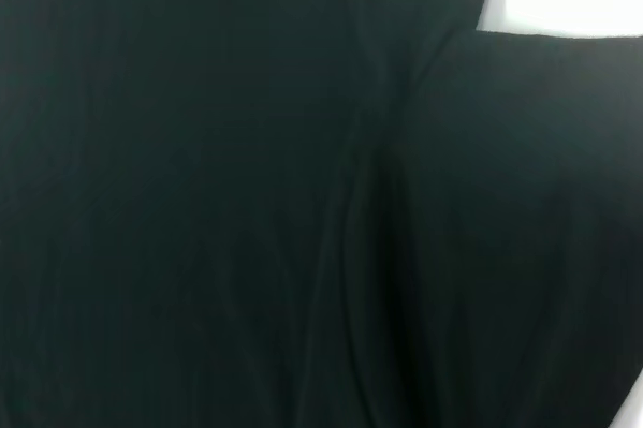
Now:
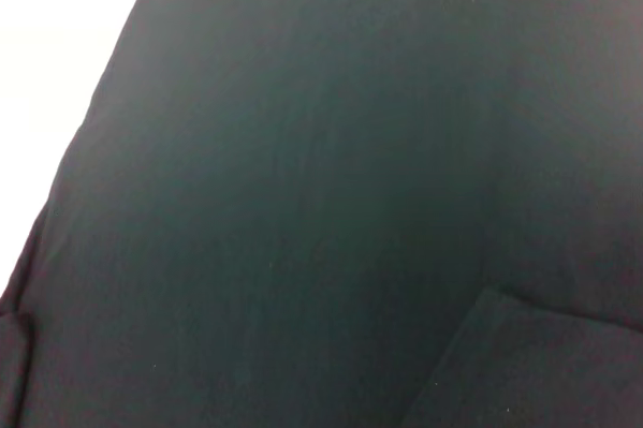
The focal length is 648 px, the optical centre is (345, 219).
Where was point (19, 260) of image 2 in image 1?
out of view
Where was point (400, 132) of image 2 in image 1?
out of view
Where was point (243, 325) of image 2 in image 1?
[67, 178]
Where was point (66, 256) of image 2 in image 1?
out of view
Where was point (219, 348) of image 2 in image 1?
[50, 208]
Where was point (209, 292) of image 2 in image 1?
[32, 159]
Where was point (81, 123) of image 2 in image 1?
out of view
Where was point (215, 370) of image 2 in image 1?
[50, 230]
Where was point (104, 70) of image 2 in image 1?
out of view
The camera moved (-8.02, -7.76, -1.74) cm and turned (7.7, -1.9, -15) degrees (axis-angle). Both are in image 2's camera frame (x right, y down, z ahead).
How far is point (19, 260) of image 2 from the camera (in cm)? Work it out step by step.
Same point in image 1: out of view, so can't triangulate
Estimated depth ≈ 56.8 cm
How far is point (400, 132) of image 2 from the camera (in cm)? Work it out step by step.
Same point in image 1: out of view, so can't triangulate
Estimated depth ≈ 41.9 cm
